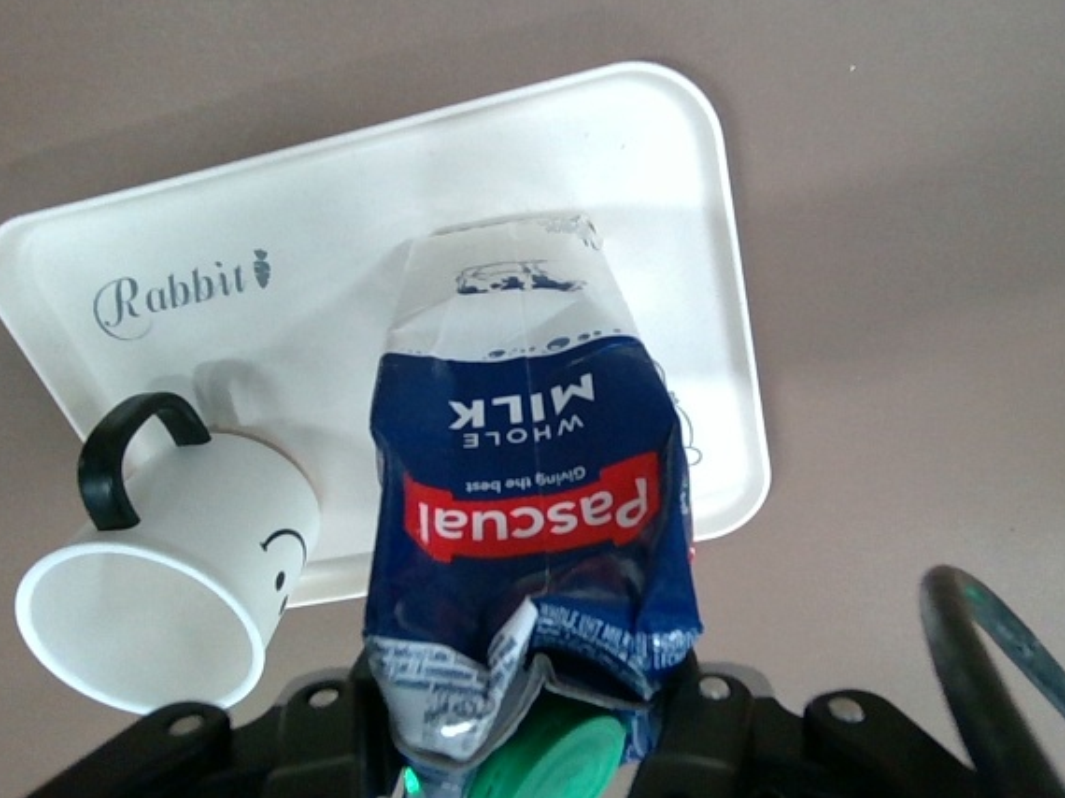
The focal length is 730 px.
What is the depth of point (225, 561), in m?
0.271
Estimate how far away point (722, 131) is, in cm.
27.5
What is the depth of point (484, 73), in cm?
26.7
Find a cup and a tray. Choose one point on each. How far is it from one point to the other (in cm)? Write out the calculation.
Cup: at (152, 612), depth ≈ 30.9 cm
Tray: at (234, 285), depth ≈ 30.1 cm
Gap across the image ≈ 14.6 cm
Depth gap = 30.9 - 30.1 = 0.8 cm
Total distance = √(gap across the image² + depth gap²) = √(14.6² + 0.8²) = 14.6 cm
